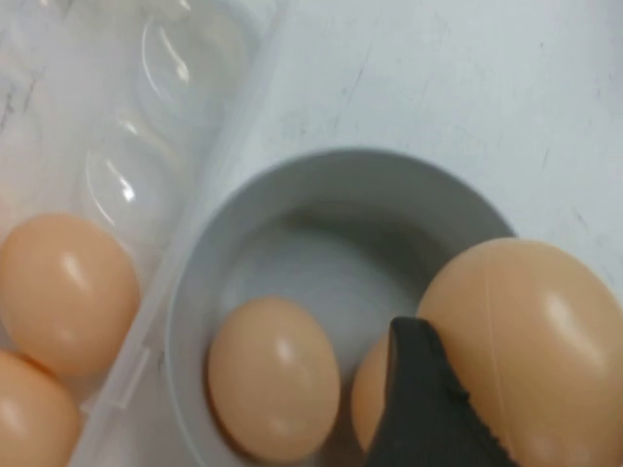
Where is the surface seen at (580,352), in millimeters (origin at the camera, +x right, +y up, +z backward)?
(48, -20, -108)

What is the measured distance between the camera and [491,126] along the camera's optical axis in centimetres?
26.2

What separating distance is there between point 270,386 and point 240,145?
0.351 ft

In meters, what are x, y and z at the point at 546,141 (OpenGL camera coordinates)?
(0.102, 0.043, -0.263)

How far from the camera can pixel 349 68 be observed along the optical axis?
260 millimetres

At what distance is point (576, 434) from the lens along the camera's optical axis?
10.4cm

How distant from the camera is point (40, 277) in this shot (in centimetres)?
19.7

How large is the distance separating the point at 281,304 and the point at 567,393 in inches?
4.82

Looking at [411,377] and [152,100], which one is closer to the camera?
[411,377]

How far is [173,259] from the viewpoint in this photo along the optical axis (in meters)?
0.244

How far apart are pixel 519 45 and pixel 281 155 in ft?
0.385

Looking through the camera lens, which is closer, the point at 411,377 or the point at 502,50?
the point at 411,377

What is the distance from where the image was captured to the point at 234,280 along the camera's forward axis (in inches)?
9.41

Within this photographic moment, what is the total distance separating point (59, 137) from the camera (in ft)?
0.797

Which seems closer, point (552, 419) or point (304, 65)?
point (552, 419)

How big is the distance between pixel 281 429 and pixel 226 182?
0.347ft

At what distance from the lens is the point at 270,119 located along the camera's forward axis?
0.842ft

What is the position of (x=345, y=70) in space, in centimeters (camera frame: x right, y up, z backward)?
(1.4, 7.4, -26.0)

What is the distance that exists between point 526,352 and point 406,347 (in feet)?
0.084

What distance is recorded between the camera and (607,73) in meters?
0.268
